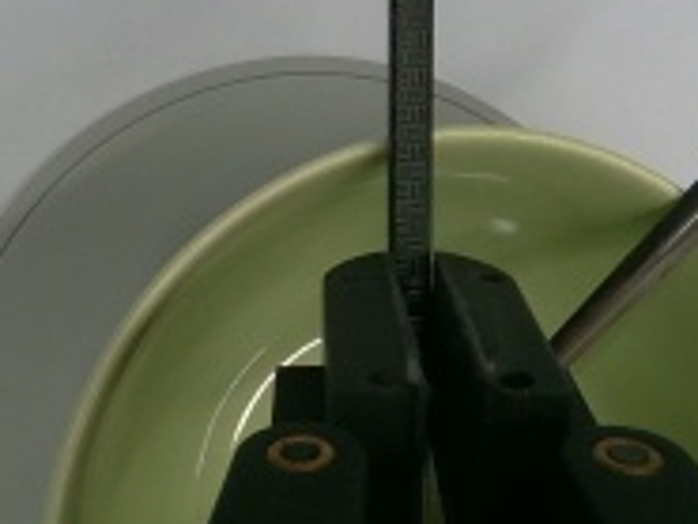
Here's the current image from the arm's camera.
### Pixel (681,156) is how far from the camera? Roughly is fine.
20 centimeters

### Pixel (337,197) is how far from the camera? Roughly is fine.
10 centimeters

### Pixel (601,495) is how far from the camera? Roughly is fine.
7 centimeters

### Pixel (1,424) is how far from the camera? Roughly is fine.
16 centimeters

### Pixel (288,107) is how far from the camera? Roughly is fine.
18 centimeters

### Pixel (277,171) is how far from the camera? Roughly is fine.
17 centimeters

